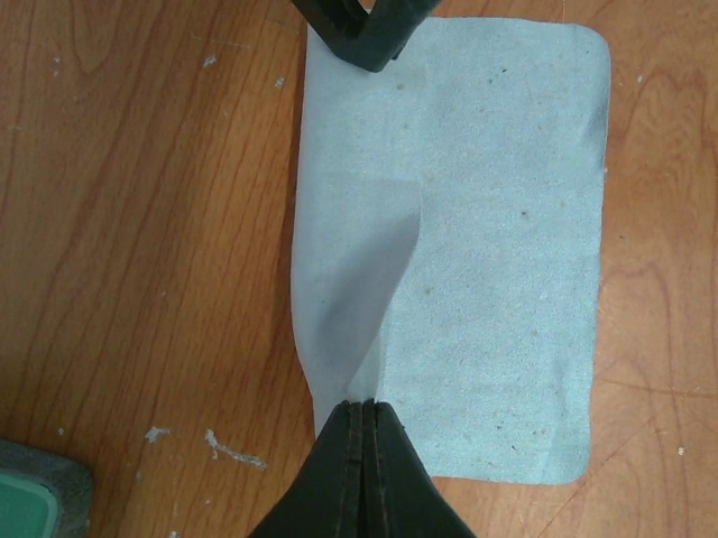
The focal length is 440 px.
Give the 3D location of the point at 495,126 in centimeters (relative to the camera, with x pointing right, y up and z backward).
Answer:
(4.3, 4.4, -13.3)

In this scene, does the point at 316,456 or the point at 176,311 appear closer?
the point at 316,456

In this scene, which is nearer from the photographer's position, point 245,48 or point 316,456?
point 316,456

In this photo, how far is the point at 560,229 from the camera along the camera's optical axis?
0.132 metres

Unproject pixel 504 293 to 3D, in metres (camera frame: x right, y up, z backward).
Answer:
(0.045, -0.007, -0.132)

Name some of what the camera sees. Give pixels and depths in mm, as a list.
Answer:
- case (33,500): 120 mm
- cloth (494,224): 132 mm

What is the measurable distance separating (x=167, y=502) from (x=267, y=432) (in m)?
0.037

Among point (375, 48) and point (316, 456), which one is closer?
point (316, 456)

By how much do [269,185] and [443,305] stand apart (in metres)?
0.064

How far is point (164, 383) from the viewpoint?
0.133m

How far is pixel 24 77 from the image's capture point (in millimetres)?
136

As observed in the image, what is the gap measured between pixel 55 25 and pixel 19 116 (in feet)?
0.101

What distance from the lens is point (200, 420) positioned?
13.3 centimetres

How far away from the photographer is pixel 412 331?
0.432 feet

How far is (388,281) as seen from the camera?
132 millimetres

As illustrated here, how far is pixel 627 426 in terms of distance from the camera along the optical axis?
131 millimetres

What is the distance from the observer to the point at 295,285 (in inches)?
5.19
